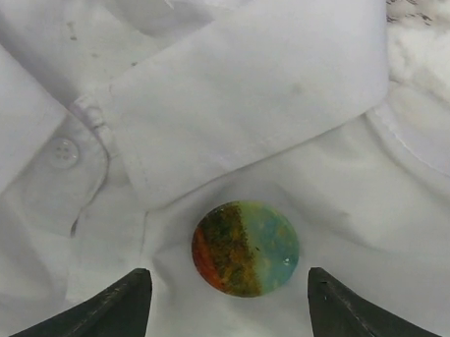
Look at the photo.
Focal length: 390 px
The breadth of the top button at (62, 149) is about 12 mm.
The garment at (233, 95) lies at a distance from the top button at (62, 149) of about 72 mm.
